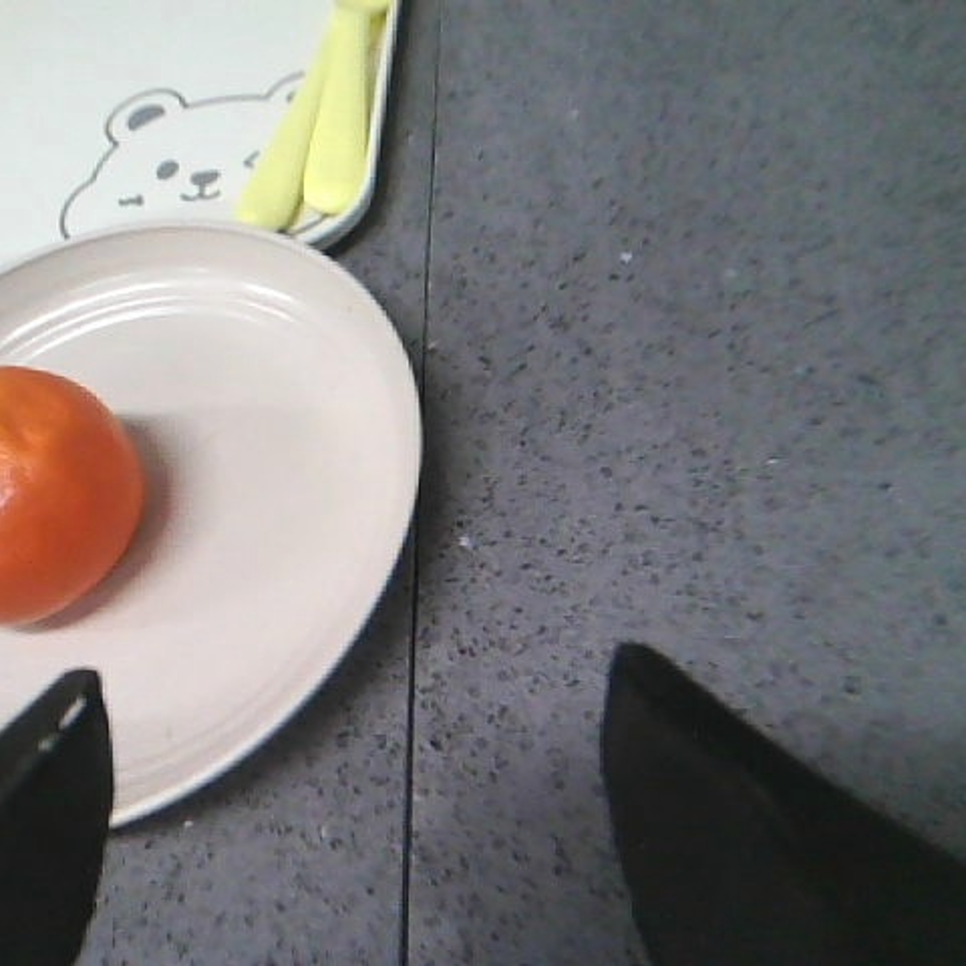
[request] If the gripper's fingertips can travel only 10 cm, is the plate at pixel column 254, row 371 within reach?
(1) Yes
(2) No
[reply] (2)
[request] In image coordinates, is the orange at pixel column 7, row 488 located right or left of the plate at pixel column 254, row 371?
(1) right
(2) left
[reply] (2)
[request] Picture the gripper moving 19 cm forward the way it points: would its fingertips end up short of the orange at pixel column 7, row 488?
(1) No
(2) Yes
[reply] (1)
